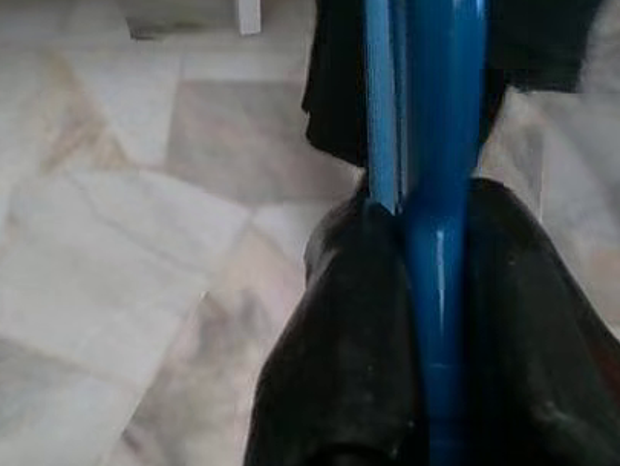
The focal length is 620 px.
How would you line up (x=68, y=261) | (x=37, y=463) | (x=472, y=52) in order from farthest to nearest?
(x=68, y=261) → (x=37, y=463) → (x=472, y=52)

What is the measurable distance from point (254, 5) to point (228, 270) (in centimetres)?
49.8

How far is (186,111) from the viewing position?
1.034 meters

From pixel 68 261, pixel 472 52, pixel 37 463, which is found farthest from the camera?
pixel 68 261

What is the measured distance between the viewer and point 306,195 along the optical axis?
955mm

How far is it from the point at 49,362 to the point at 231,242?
0.285 metres

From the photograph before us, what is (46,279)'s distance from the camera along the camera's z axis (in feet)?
2.805

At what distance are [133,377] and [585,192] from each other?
0.747 meters

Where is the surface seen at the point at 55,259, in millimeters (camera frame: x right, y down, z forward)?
(-351, 38, 872)

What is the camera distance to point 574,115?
3.615ft

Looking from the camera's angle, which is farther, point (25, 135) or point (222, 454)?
point (25, 135)

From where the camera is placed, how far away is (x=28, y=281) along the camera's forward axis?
852 millimetres

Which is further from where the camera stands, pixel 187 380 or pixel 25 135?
pixel 25 135

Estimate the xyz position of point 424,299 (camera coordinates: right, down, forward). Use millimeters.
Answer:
(14, 8, 73)

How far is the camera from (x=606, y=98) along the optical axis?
1.135 metres

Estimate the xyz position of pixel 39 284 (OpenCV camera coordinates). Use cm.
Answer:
(-36.5, 7.0, 85.0)

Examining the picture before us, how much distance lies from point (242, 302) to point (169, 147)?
29.8cm

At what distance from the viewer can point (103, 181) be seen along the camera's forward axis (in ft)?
3.108

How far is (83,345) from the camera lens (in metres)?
0.804

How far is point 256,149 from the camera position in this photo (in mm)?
999

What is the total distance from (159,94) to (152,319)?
1.352 ft

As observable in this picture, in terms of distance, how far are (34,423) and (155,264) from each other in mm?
252

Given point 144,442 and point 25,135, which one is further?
point 25,135
